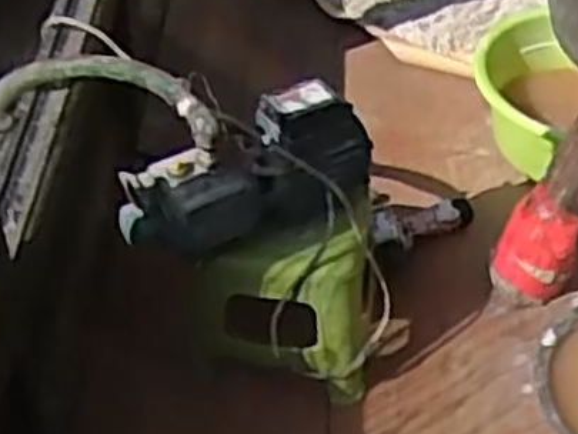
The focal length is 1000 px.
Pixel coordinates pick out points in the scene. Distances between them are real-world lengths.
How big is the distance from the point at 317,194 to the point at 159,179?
236 mm

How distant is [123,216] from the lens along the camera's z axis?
1.405m

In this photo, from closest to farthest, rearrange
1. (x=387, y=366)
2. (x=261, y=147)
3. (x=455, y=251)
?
(x=261, y=147)
(x=387, y=366)
(x=455, y=251)

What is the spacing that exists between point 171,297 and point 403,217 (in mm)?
506

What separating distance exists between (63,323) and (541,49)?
1180 millimetres

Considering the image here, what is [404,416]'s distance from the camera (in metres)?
1.606

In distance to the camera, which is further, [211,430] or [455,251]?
[455,251]

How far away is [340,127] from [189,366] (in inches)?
17.27

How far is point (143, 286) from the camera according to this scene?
1.604m

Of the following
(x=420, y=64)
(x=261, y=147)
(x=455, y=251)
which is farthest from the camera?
(x=420, y=64)

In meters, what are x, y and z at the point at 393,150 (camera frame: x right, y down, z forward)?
(0.219, -0.139, 2.116)

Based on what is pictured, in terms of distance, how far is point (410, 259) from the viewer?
6.078 feet

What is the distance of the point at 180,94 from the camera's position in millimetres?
1417

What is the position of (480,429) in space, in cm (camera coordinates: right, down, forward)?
(29.9, 33.1, 154.5)

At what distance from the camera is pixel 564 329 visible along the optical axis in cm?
156.5

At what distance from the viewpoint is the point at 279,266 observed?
1.462 meters

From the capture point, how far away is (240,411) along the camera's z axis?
1.543 meters

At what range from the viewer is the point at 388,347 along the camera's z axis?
168.9 centimetres

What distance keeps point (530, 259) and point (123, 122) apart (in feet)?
2.753

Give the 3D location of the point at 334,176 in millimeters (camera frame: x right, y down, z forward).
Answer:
(67, -59, 1479)

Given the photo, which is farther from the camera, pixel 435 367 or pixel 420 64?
pixel 420 64

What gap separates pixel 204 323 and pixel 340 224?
265 mm
